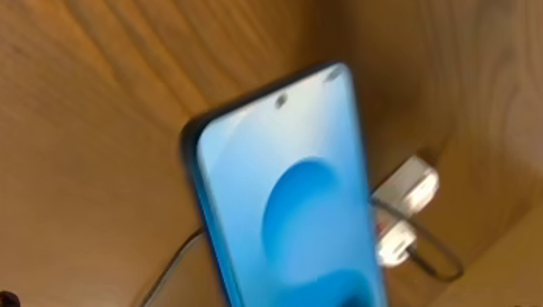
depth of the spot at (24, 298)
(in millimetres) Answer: About 347 millimetres.
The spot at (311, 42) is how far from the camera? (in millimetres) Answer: About 353 millimetres.
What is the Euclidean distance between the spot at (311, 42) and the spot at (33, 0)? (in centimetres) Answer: About 18.1 centimetres.
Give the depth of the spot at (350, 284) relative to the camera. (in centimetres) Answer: About 20.5 centimetres.
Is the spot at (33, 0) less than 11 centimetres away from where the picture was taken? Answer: Nope.
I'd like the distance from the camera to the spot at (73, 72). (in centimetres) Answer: About 27.0 centimetres.
